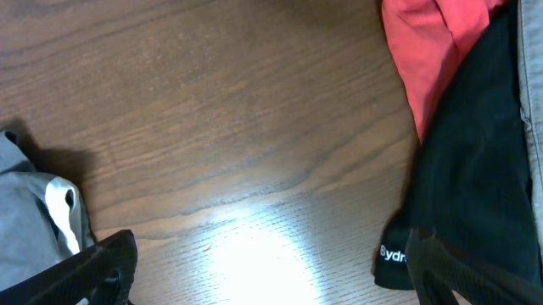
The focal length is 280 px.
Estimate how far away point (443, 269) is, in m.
0.074
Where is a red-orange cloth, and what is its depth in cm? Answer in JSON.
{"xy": [434, 28], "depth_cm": 22.6}
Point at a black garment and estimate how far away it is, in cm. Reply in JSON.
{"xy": [467, 203], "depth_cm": 24.0}
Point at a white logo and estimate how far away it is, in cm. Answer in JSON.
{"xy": [396, 255], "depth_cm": 25.2}
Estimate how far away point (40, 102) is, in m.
0.250
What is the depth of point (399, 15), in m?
0.225
